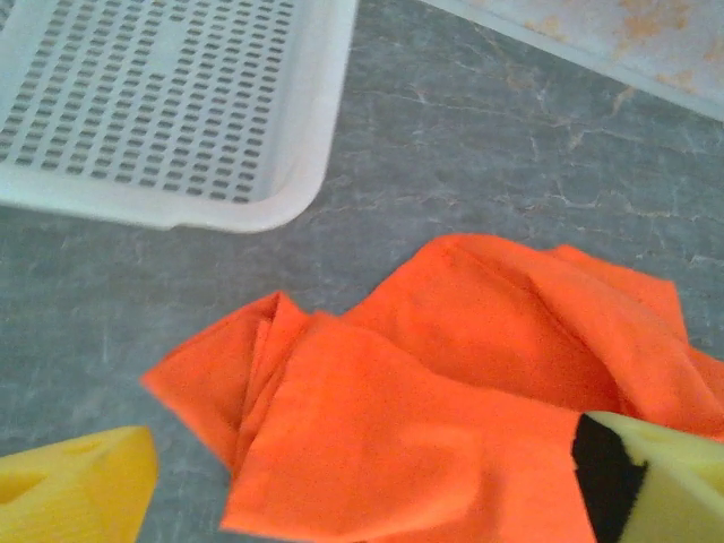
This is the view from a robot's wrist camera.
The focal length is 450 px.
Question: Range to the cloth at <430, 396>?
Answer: 0.254 m

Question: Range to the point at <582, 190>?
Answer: 0.364 m

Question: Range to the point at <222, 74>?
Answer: 0.334 m

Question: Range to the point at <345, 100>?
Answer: 0.353 m

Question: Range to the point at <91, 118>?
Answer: 0.307 m

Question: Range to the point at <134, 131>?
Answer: 0.311 m

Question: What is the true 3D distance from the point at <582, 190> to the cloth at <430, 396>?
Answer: 0.228 m

